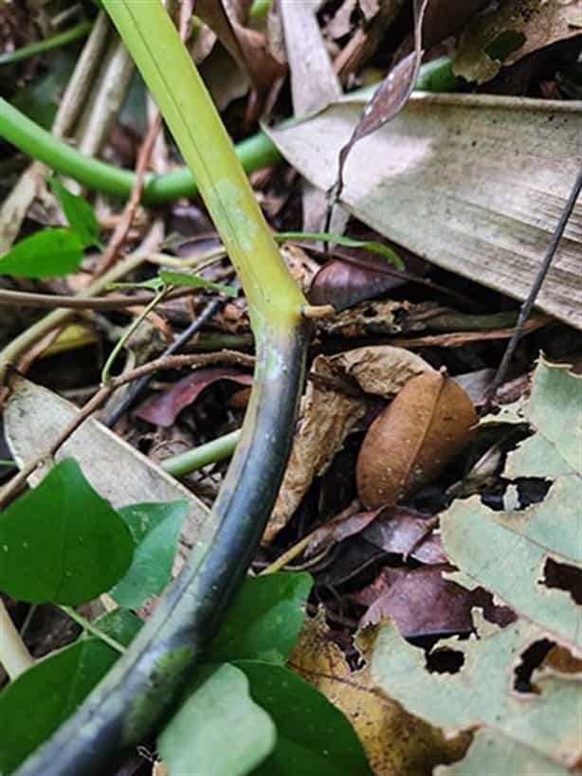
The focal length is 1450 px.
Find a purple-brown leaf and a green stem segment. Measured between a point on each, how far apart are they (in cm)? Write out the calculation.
Purple-brown leaf: pixel (186, 393), depth ≈ 57.7 cm
Green stem segment: pixel (202, 455), depth ≈ 54.3 cm
Difference across the image ≈ 2.5 cm
Depth difference = 57.7 − 54.3 = 3.4 cm
Straight-line distance = √(difference across the image² + depth difference²) = √(2.5² + 3.4²) = 4.2 cm
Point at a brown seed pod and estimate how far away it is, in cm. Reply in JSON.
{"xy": [413, 439], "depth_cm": 52.5}
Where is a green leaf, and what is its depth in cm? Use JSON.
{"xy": [346, 243], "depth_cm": 55.1}
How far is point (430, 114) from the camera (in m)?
0.584
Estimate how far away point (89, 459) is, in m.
0.543
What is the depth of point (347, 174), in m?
0.596
